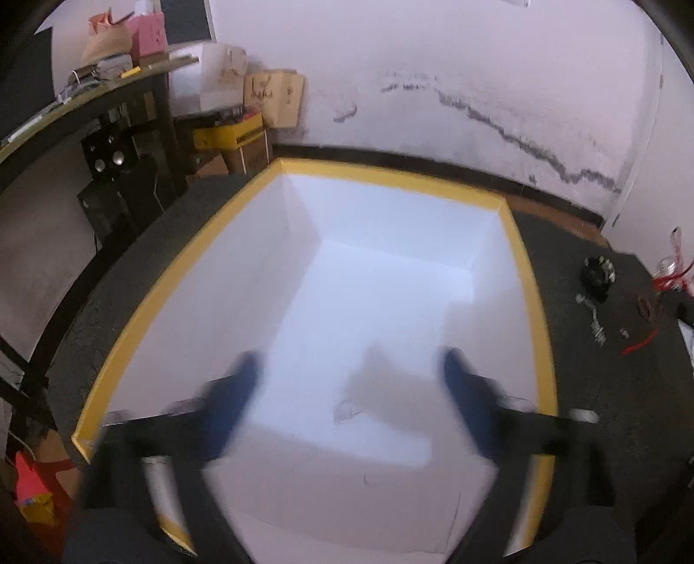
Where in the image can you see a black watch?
[599,271]

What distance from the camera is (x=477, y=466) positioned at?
15.9 centimetres

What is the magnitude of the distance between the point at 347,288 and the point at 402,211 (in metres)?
0.100

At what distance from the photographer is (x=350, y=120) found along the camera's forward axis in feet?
4.378

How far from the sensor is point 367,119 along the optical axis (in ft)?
4.318

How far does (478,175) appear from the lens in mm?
1403

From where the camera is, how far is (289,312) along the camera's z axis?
10.13 inches

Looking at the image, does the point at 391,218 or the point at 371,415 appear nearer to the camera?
the point at 371,415

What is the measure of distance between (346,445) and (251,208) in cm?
21.4

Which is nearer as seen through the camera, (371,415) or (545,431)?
(545,431)

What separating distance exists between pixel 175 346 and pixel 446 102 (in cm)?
157.3

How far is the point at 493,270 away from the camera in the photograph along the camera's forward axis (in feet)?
0.745

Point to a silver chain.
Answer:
(595,323)

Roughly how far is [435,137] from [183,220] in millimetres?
1423

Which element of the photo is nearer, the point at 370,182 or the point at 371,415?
the point at 371,415

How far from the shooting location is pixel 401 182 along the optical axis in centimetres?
24.3

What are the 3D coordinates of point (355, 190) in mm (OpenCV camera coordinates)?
(8, -94, 262)

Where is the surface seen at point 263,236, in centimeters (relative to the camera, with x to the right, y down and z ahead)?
(-8.5, -4.6, 25.9)

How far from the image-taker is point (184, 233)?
0.343 m
